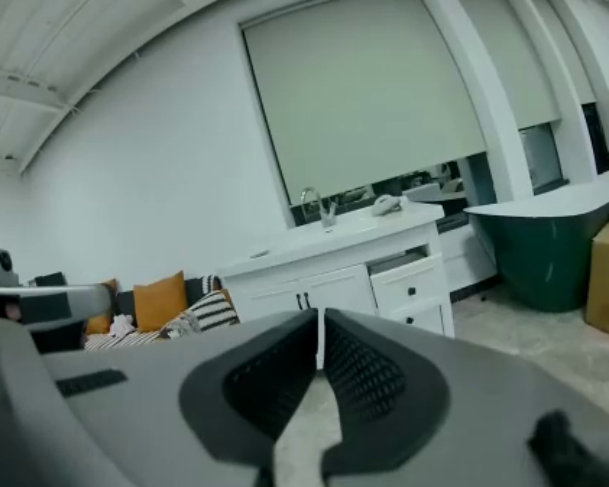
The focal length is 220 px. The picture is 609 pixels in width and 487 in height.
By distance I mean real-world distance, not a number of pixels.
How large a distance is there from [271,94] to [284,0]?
90.1cm

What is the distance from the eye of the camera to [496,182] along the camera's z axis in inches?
50.12

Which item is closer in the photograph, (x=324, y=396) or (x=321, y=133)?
(x=324, y=396)

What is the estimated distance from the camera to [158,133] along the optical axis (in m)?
1.46

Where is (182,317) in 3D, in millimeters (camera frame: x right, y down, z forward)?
(-679, 430, 1157)

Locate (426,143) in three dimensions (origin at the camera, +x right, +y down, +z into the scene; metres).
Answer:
(0.882, -0.700, 1.326)

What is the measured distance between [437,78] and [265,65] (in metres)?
1.37

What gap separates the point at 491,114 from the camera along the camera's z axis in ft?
3.45

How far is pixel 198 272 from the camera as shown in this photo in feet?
5.37

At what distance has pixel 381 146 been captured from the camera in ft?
4.55

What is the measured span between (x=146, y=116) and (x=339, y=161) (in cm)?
168.1

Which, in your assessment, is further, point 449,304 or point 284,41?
point 284,41

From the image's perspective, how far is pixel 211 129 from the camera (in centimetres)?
137.4

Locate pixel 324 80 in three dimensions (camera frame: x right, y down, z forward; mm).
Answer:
(138, -1203, 1329)

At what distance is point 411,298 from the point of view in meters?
0.81

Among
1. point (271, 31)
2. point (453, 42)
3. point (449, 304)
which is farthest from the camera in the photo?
point (271, 31)

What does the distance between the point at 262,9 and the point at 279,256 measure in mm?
2011

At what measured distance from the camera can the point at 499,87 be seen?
3.176 feet

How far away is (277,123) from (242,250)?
973 mm

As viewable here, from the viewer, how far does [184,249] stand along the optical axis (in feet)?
5.31

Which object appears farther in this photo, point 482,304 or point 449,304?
point 482,304

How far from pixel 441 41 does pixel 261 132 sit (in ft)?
5.41

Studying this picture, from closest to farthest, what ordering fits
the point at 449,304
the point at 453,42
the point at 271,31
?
the point at 449,304, the point at 453,42, the point at 271,31
